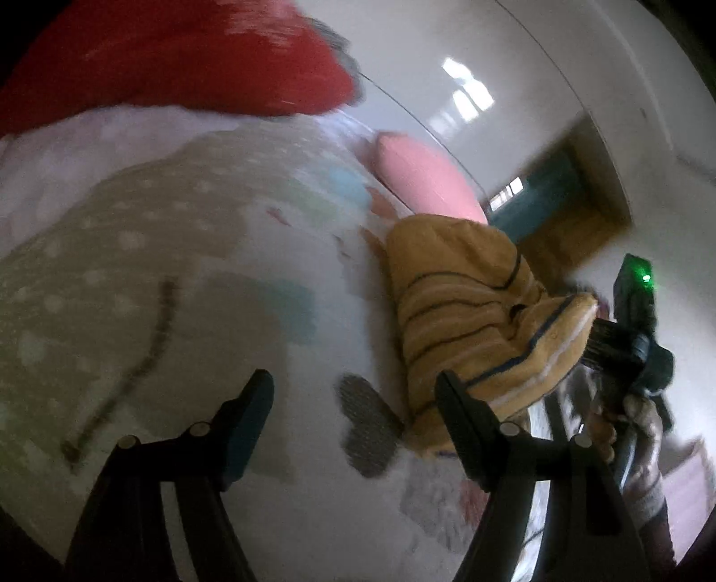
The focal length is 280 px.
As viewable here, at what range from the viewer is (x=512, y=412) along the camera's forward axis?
0.173m

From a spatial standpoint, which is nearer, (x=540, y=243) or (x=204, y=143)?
(x=204, y=143)

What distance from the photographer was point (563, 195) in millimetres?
2546

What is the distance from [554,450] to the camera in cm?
5.7

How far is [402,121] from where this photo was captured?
1737 mm

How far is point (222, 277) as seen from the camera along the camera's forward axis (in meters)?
0.174

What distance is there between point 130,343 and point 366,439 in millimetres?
162

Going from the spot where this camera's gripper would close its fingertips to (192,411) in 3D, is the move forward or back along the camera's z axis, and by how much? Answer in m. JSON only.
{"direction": "back", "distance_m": 0.020}

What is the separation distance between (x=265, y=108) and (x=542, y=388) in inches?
19.70

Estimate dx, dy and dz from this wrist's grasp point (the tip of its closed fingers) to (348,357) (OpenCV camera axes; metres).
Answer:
(-0.004, 0.011, 0.088)

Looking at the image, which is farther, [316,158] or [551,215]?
[551,215]

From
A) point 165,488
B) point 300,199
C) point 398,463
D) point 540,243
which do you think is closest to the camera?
point 165,488

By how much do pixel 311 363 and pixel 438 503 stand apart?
0.163 metres

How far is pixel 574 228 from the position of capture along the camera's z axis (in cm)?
231.1

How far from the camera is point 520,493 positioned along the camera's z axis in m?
0.045

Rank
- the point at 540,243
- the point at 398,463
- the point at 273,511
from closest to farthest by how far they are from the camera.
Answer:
1. the point at 273,511
2. the point at 398,463
3. the point at 540,243

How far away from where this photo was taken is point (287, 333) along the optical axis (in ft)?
0.620

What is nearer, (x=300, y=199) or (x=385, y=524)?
(x=385, y=524)

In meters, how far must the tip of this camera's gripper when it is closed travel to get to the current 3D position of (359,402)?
0.078

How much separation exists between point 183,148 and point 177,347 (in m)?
0.213

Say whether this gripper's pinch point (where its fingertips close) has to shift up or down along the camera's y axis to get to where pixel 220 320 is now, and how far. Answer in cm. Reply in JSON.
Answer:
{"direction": "up", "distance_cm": 2.2}

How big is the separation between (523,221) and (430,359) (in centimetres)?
355.2

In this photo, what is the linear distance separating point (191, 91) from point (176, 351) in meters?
0.314

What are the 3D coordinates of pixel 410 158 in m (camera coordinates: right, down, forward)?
(0.124, -0.312, 0.541)

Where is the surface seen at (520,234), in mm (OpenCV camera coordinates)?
(2146, -850, 3017)

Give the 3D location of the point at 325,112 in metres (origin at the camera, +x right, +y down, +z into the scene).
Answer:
(-0.082, -0.530, 0.645)

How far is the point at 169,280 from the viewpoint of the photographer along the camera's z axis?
141mm
